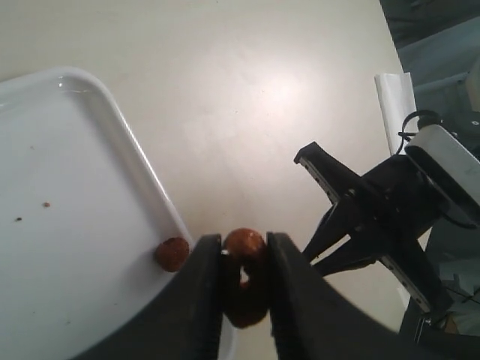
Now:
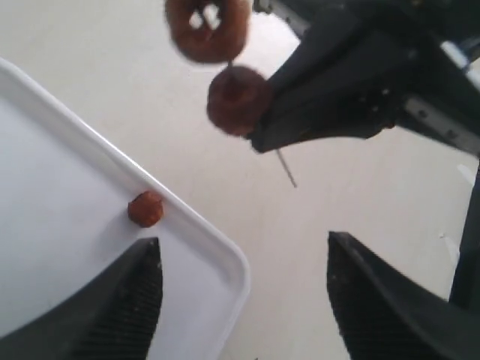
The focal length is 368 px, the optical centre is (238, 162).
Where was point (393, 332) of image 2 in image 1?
on the gripper
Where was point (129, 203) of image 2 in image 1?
[160, 243]
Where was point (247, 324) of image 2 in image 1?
out of view
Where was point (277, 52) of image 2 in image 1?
[292, 147]
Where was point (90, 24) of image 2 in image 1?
[168, 77]
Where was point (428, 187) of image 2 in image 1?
[376, 299]
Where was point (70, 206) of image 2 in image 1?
[112, 231]
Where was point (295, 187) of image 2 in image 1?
hidden
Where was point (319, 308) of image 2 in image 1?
out of view
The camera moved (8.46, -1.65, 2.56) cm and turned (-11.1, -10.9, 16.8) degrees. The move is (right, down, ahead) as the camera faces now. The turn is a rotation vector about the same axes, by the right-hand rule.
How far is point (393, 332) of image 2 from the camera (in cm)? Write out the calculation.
Match in image 1: it moves with the camera, so can't triangulate
Depth by eye ≈ 7.4 cm
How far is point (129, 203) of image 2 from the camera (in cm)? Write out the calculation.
Match in image 1: (160, 243)
Lens distortion: small
Corrected for the turn = (160, 243) rotated by (11.1, 10.9, -16.8) degrees = (247, 179)
Parallax in x = 247 - 129 = 118 px
Pixels from centre = 247 - 238 = 9 px
Depth = (focal length × move right - pixels from centre × move ahead) / parallax = (368 × 8.46 - 9 × 2.56) / 118 = (3113.28 - 23.04) / 118 = 3090.24 / 118 = 26.2 cm
